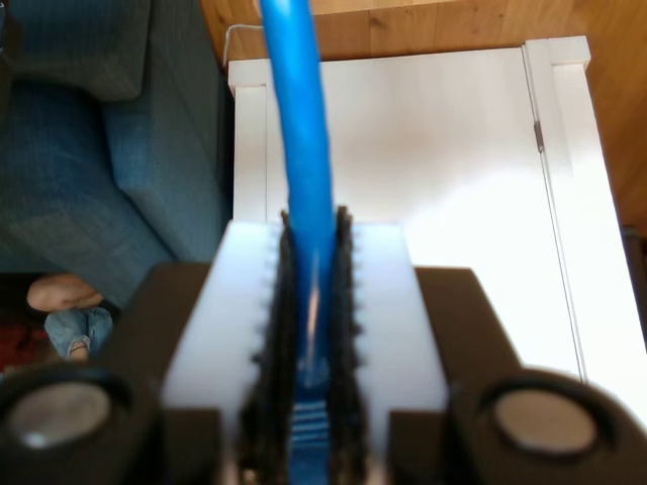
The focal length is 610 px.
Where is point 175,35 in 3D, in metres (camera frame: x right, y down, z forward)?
(-0.346, -0.455, 1.380)

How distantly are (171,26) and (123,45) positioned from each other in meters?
0.321

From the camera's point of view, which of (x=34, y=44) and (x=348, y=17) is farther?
(x=348, y=17)

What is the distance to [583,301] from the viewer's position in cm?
163.5

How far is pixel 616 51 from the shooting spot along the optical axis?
203.4cm

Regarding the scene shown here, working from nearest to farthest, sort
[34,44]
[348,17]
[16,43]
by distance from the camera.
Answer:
[16,43], [34,44], [348,17]

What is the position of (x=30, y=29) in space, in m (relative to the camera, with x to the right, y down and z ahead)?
(-0.497, -0.349, 1.027)

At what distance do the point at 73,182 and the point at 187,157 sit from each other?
1.401 ft

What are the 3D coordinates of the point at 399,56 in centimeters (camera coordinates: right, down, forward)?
(22.2, -59.4, 199.1)

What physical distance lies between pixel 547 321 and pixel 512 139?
0.555 meters

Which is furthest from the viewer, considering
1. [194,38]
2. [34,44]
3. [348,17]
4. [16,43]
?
[348,17]

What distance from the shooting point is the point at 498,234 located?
171.7 centimetres

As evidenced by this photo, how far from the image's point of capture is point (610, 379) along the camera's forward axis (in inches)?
61.34

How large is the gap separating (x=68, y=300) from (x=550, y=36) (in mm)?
1923

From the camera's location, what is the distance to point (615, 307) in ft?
5.333

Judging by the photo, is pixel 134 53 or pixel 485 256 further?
pixel 485 256

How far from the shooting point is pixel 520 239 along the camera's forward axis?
67.31 inches

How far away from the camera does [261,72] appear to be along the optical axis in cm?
192.8

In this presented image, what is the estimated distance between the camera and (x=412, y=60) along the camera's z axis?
1.968 meters

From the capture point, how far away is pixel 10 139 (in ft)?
3.139

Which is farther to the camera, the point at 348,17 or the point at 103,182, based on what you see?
the point at 348,17

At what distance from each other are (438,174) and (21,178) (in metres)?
1.164

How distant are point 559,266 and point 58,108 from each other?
1281mm
